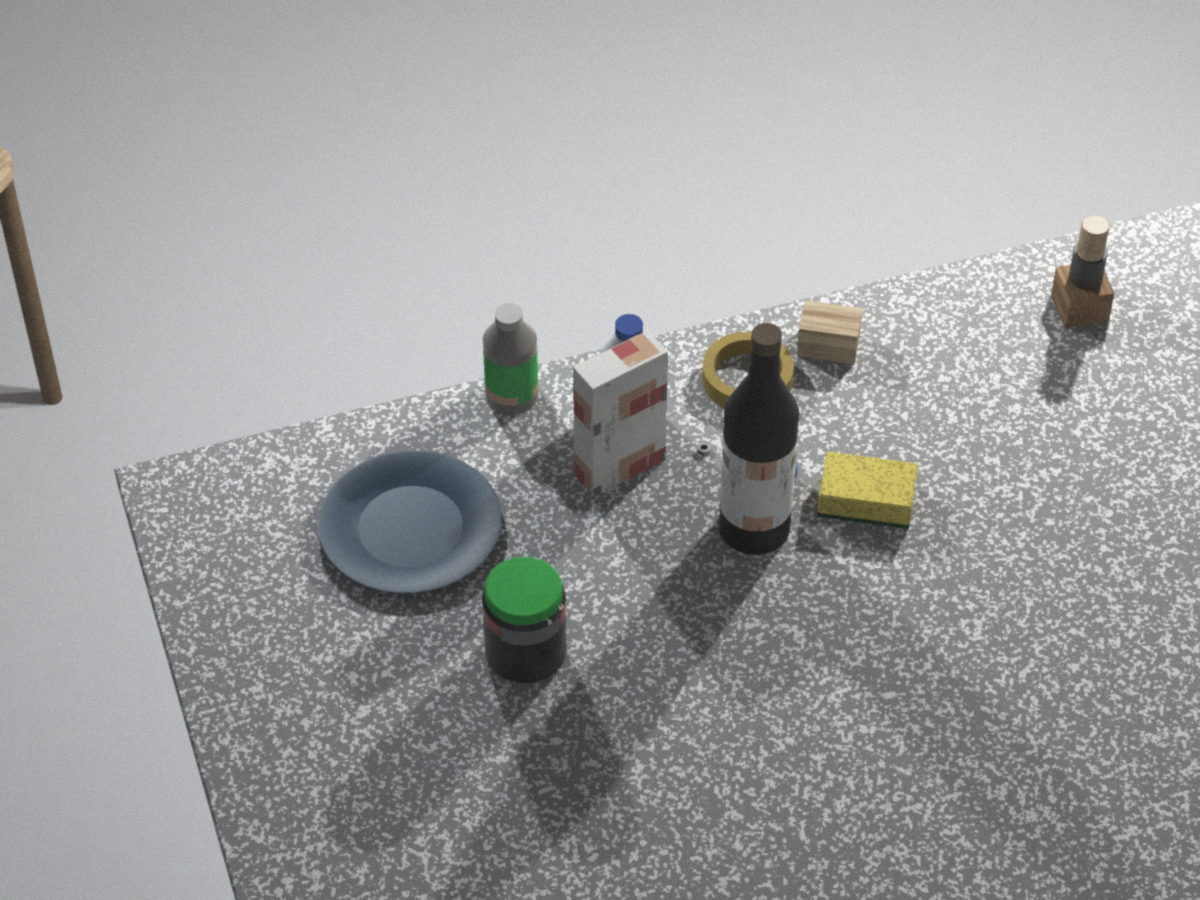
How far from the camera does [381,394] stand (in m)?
3.916

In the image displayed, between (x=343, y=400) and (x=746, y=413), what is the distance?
1.259 meters

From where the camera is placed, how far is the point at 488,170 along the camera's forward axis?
4.213 meters

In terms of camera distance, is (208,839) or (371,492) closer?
(371,492)

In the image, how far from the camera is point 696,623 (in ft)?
9.346

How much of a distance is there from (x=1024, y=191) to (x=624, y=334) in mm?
1430

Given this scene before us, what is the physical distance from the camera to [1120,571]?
289.1cm

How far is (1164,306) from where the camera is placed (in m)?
3.139

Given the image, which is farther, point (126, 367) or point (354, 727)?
point (126, 367)

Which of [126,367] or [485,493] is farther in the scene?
[126,367]

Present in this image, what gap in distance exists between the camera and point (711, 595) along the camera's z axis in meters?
2.872

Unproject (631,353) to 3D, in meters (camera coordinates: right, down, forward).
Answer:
(0.033, -0.100, 2.858)

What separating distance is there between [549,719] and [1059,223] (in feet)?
5.470

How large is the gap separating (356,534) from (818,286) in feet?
4.308

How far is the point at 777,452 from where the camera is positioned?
2.785 m

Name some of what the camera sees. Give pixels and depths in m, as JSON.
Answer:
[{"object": "cylinder", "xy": [1093, 238], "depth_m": 3.032}, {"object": "bottle", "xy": [510, 362], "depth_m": 2.971}]

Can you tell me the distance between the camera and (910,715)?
2.773 meters

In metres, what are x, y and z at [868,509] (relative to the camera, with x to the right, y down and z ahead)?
(0.284, 0.063, 2.915)
